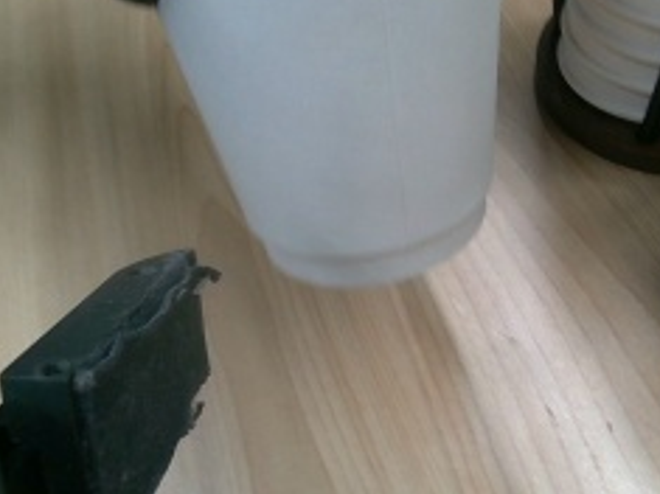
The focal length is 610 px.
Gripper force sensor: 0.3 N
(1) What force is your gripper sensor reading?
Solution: 0.3 N
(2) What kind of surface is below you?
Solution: A light wood-grain surface
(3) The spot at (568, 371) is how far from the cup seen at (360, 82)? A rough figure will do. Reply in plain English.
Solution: roughly 12 centimetres
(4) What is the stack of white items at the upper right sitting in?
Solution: The stack of white items is sitting in a black holder.
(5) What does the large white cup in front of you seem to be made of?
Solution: It seems to be made of paper.
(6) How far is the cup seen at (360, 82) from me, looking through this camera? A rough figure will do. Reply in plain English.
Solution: Its depth is about 11 centimetres.
